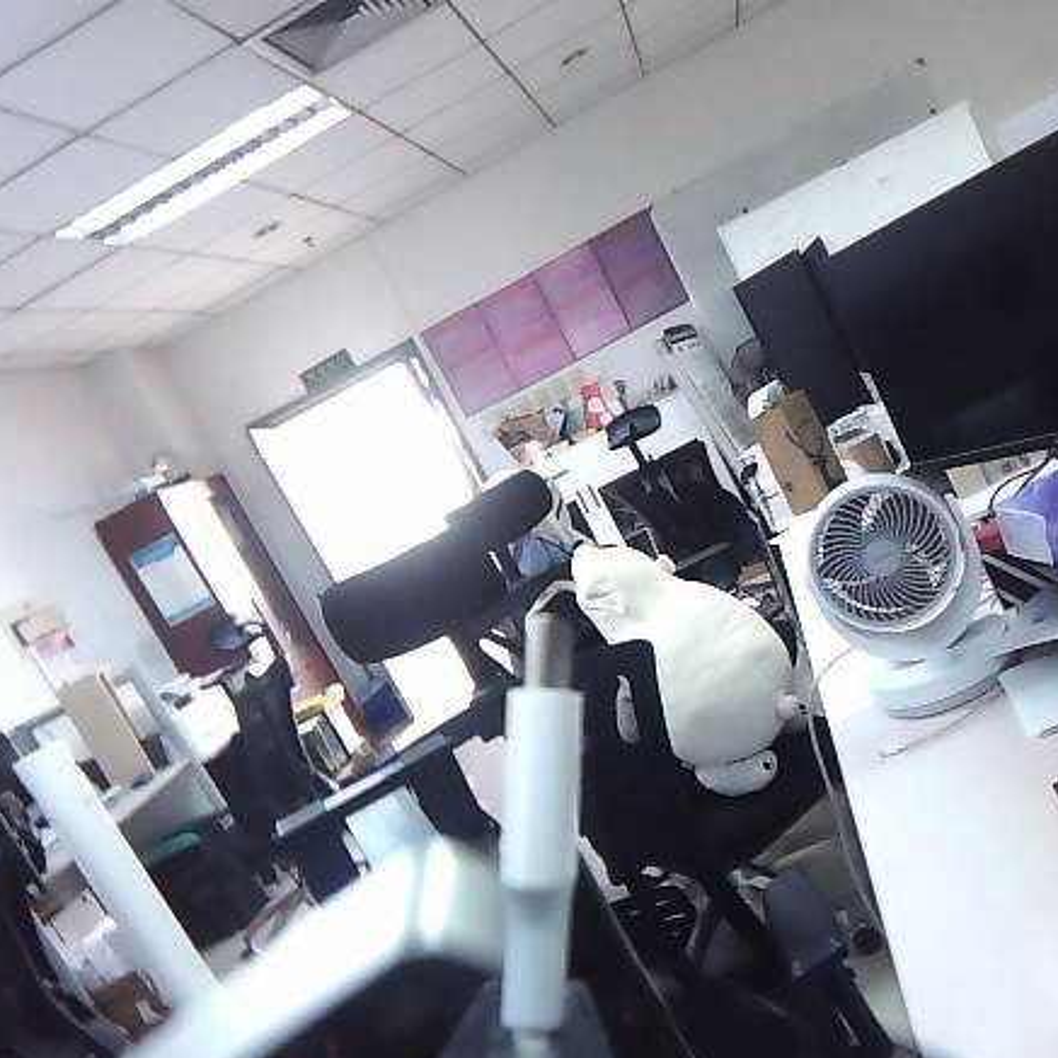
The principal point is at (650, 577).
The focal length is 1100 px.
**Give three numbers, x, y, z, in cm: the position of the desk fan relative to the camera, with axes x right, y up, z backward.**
[31.7, 3.5, -144.7]

